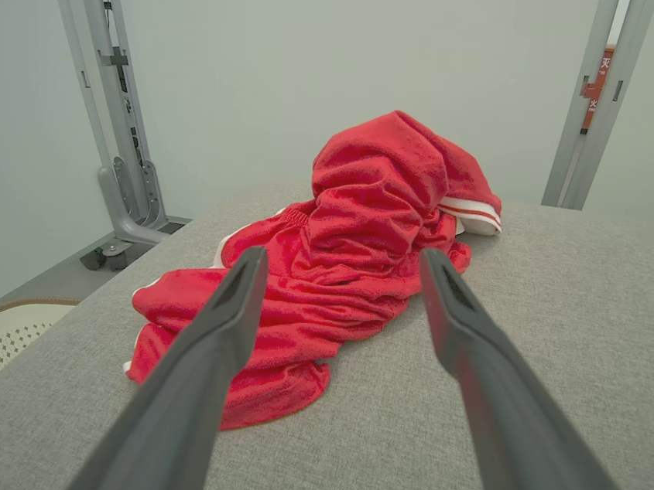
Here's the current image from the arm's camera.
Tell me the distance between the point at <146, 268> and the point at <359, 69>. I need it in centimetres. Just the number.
58.1
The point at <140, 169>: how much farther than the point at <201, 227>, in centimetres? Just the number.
57.8
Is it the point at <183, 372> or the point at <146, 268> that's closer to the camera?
point at <183, 372>
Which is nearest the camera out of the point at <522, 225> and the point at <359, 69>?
point at <522, 225>
